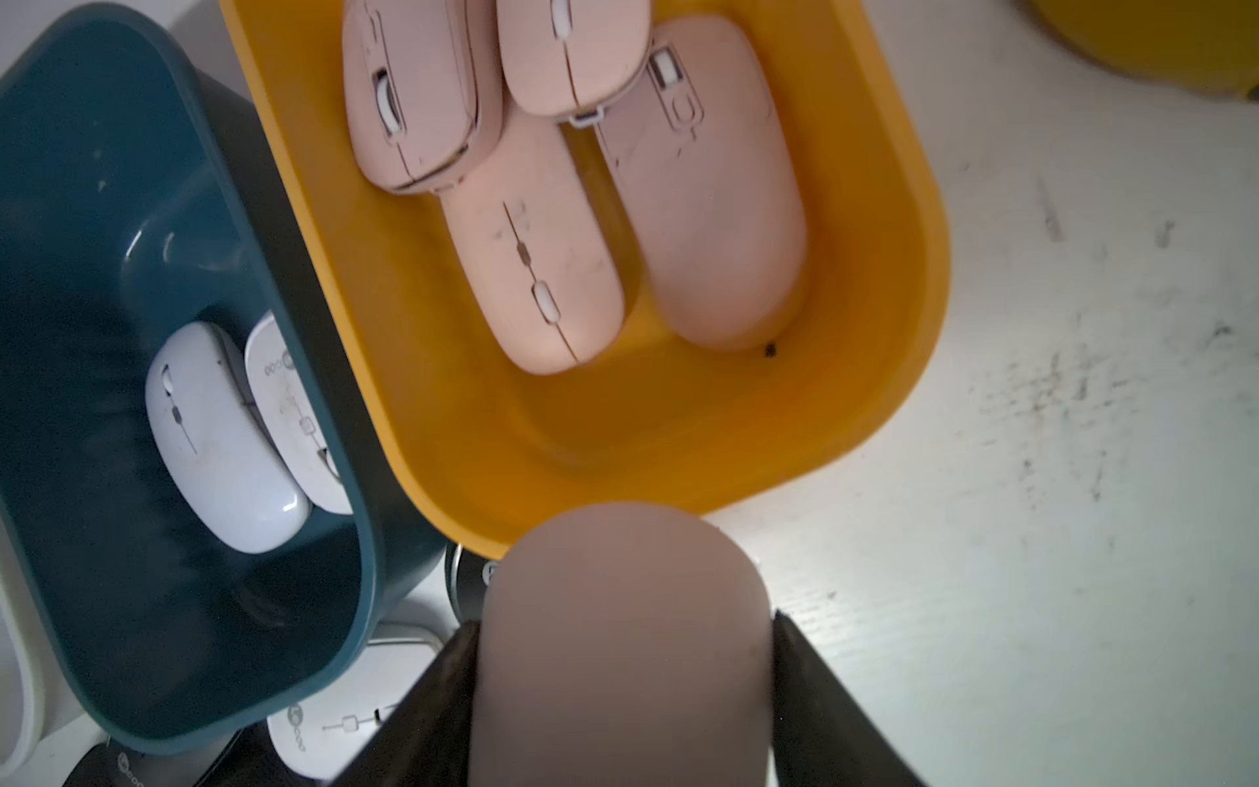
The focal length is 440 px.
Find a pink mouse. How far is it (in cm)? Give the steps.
Pixel: (417, 47)
Edge pixels: (346, 98), (502, 91)
Apparent size = √((502 − 346)² + (98 − 91)²) = 156 px
Physical size ≈ 5.5 cm
Distance from the camera = focal length × physical size / apparent size = 440 × 5.5 / 156 = 15.5 cm
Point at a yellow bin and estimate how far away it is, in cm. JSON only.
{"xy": [679, 424], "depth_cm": 17.9}
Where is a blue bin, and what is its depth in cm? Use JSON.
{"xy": [151, 236], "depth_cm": 23.4}
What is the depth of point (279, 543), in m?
0.218
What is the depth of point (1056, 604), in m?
0.157
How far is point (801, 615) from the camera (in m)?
0.177
